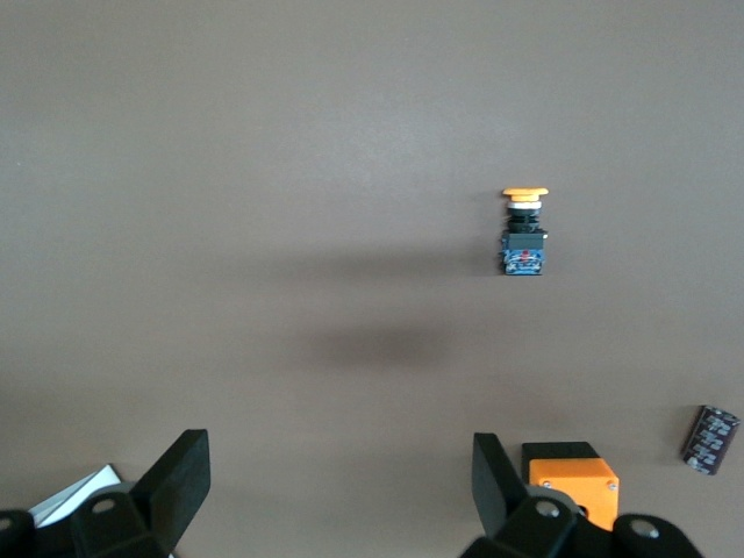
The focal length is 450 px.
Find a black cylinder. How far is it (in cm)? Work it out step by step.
Pixel: (710, 438)
Edge pixels: (695, 468), (722, 409)
Apparent size = sqrt((722 - 695)^2 + (468 - 409)^2) = 65 px
Physical size ≈ 6.5 cm
Distance = focal length * physical size / apparent size = 450 * 6.5 / 65 = 45.0 cm
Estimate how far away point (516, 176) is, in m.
0.427
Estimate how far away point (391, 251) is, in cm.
44.6
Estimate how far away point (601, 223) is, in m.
0.430
